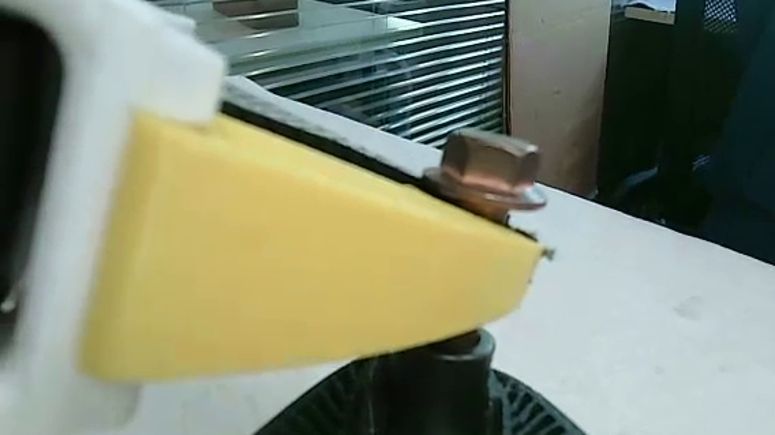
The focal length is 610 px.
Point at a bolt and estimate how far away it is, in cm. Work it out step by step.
Location: (486, 172)
Endpoints: (475, 211), (506, 137)
Apparent size = √((506 - 475)² + (211 - 137)²) = 80 px
True size ≈ 1.4 cm
Distance = focal length · true size / apparent size = 610 · 1.4 / 80 = 10.7 cm
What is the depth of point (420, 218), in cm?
8.4
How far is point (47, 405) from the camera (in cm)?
6.0
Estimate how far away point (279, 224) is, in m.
0.068
